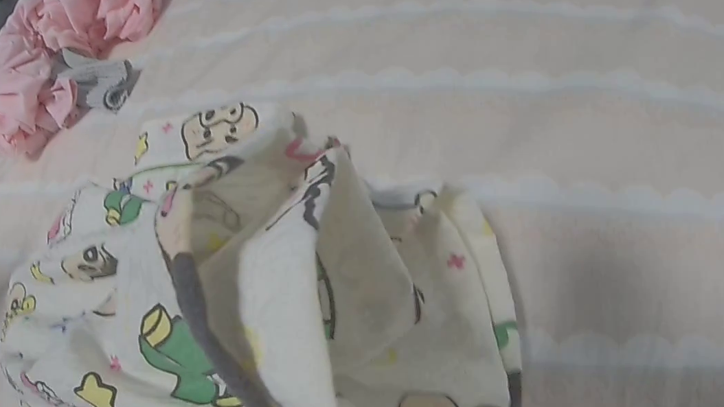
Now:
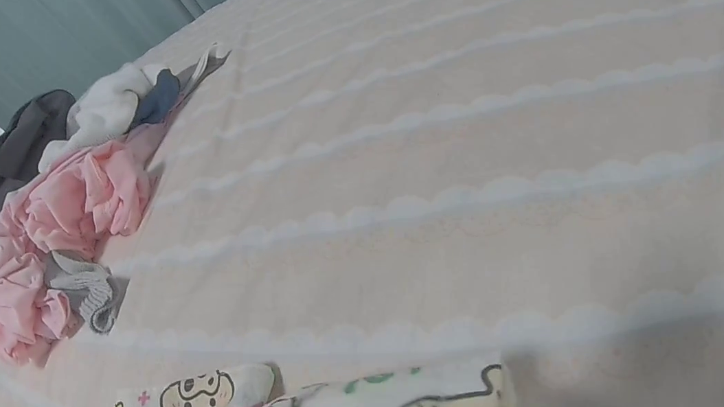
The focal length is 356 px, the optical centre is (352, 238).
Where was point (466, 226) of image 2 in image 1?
[451, 21]
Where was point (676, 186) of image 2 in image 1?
[607, 24]
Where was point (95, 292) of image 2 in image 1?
[106, 79]
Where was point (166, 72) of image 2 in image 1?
out of view
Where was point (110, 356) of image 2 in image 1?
[120, 126]
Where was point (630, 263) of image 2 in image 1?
[565, 54]
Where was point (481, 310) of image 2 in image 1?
[457, 65]
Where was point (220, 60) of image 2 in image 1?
out of view
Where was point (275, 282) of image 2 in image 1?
[294, 50]
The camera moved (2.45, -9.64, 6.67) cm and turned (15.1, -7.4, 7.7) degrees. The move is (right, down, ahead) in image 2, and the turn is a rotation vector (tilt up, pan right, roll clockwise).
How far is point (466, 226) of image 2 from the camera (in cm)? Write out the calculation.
In image 1: (451, 21)
Lens distortion: too large to triangulate
Estimated depth ≈ 18.3 cm
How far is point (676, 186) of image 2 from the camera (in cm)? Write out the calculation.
In image 1: (607, 24)
Lens distortion: too large to triangulate
Estimated depth ≈ 13.9 cm
